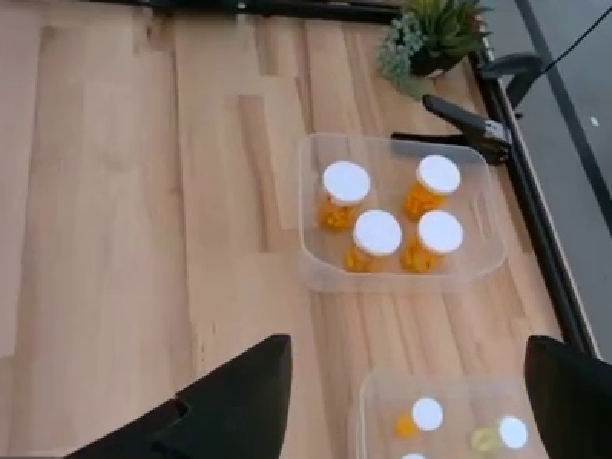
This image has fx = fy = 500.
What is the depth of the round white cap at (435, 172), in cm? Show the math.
Actual size ≈ 4.5 cm
Opposite edges: (420, 162), (457, 186)
Apparent size = √((457 - 420)² + (186 - 162)²) = 44 px
Depth = focal length × actual size / apparent size = 500 × 4.5 / 44 = 51.1 cm
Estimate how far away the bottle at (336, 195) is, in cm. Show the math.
Actual size ≈ 4.0 cm
Opposite edges: (321, 193), (364, 199)
Apparent size = √((364 - 321)² + (199 - 193)²) = 43 px
Depth = focal length × actual size / apparent size = 500 × 4.0 / 43 = 46.5 cm
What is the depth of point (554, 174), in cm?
182.6
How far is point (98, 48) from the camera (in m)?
0.550
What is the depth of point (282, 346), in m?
0.100
